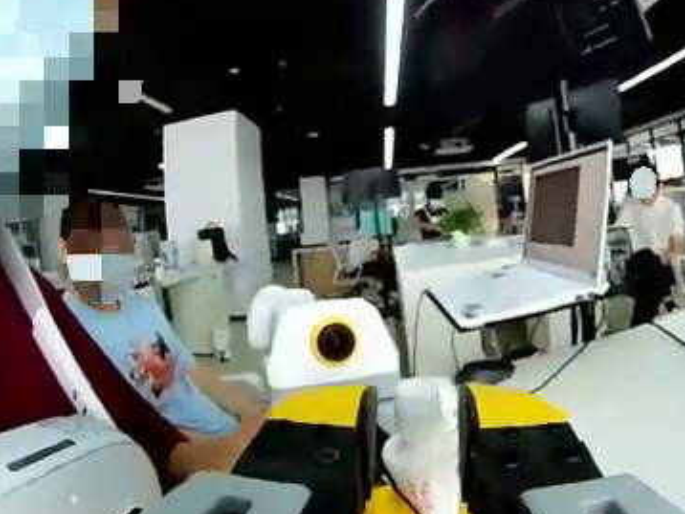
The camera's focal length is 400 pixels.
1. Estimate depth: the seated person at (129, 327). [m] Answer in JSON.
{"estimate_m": 0.811}
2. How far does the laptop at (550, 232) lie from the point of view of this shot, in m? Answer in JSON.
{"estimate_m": 0.748}
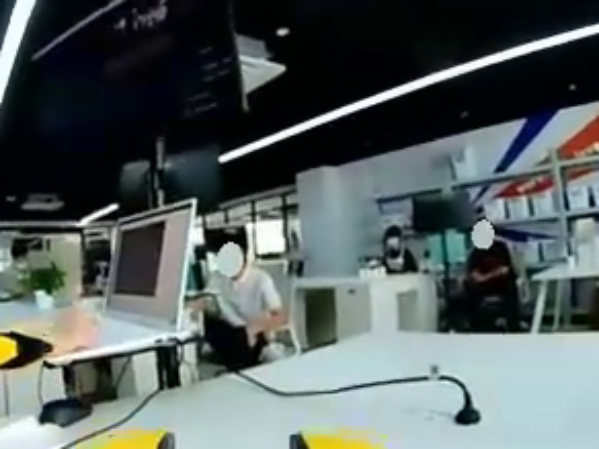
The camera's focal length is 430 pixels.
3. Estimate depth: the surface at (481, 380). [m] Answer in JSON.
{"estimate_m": 0.695}
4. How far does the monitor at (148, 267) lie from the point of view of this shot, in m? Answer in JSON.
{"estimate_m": 0.858}
